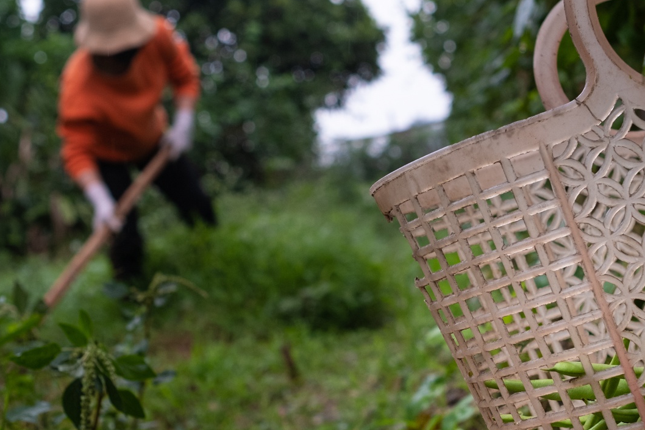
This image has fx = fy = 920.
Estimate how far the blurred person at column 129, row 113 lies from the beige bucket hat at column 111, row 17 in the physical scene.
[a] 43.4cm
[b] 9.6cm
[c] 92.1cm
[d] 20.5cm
a
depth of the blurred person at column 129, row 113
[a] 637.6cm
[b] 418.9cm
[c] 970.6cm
b
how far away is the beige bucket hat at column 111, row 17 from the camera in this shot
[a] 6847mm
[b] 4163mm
b
